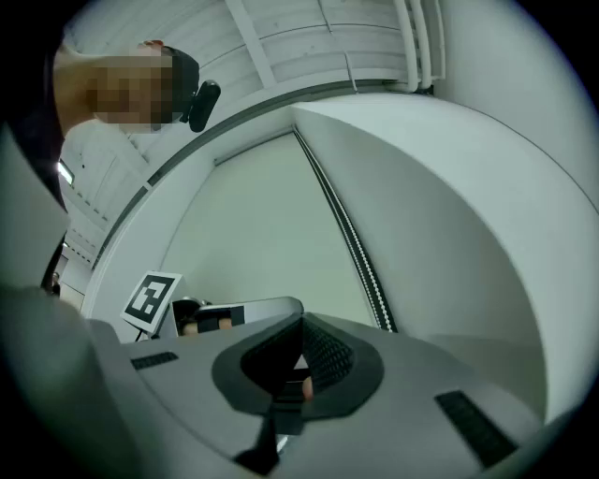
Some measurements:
depth reading for the spot at column 242, row 297 (inches)	11.8
depth reading for the spot at column 204, row 266 (inches)	15.6
depth reading for the spot at column 377, row 239 (inches)	8.8
depth reading for the spot at column 370, row 269 (inches)	10.5
depth reading for the spot at column 384, row 309 (inches)	8.6
depth reading for the spot at column 284, row 285 (inches)	11.5
the spot at column 381, row 156 distance from viewpoint (inches)	5.1
